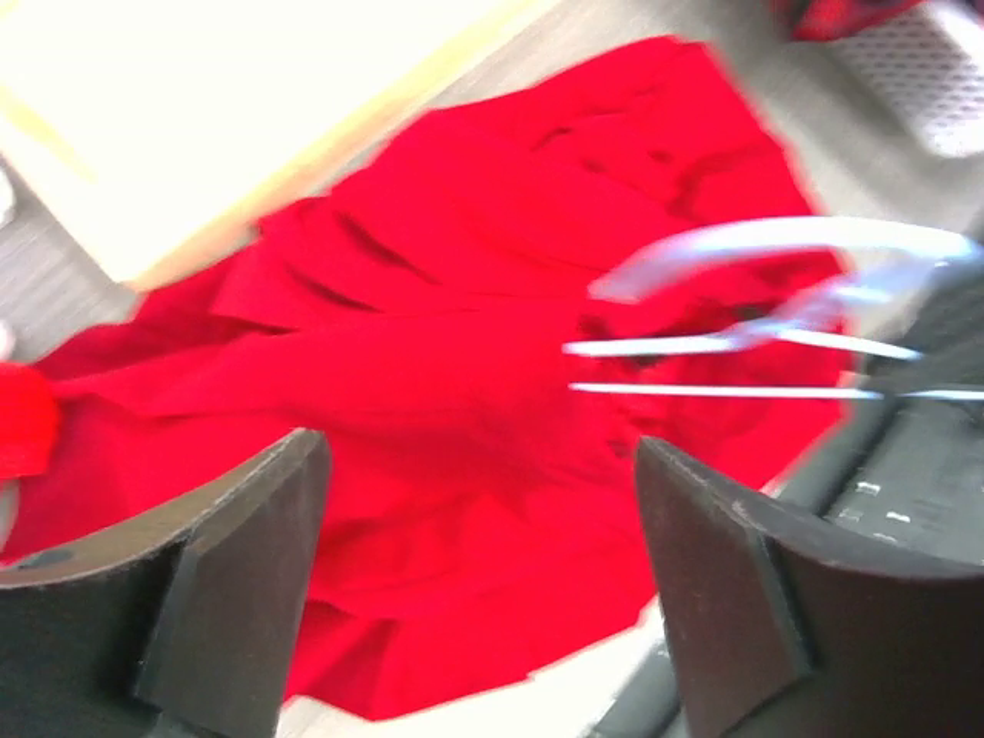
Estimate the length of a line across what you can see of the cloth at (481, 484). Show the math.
Actual size ≈ 33.6 cm
Endpoints: (301, 202), (585, 646)
Size in the image = √((585 - 301)² + (646 - 202)²) = 527 px
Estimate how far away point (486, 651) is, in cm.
36.3
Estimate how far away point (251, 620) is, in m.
0.099
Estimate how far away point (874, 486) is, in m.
0.422
